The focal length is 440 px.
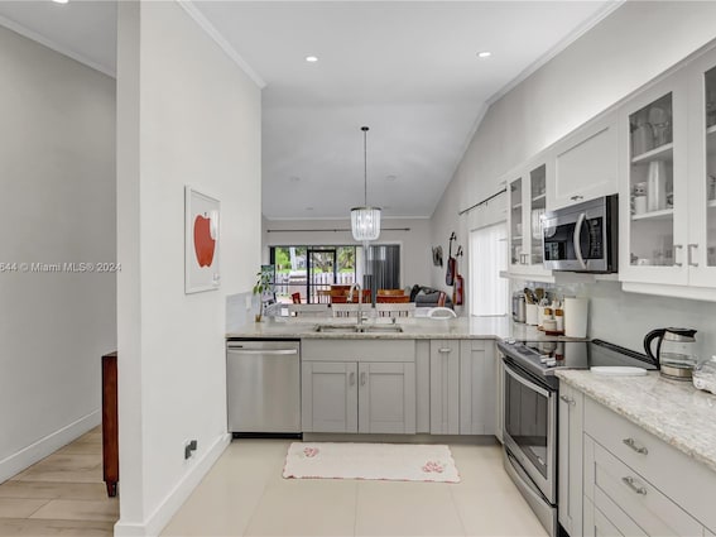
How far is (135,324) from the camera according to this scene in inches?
85.0

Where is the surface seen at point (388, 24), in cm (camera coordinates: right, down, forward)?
(20, -164, 292)

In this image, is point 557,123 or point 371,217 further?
point 371,217

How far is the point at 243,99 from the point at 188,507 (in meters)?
3.01

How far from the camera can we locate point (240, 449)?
3264 mm

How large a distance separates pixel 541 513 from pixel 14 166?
3811 millimetres

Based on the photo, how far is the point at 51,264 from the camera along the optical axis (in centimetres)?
317

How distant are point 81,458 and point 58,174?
204 cm

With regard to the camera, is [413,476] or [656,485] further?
[413,476]

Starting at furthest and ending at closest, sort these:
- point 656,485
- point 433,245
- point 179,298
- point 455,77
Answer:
point 433,245
point 455,77
point 179,298
point 656,485

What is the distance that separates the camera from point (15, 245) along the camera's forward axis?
290 cm

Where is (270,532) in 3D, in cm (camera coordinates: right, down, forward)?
(-45, 136, 226)

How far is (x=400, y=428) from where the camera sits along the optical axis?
327 cm

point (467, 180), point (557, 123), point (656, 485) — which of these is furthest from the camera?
point (467, 180)

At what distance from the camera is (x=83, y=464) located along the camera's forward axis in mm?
2996

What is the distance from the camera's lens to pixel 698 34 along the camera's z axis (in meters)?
1.87

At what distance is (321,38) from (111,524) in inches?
129

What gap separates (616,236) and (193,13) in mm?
2751

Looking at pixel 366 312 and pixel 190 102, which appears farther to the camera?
pixel 366 312

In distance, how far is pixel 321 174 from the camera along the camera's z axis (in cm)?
792

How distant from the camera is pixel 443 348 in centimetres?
323

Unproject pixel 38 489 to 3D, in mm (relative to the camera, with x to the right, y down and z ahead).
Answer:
(-1936, 1340, 2667)

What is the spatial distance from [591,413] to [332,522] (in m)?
1.44
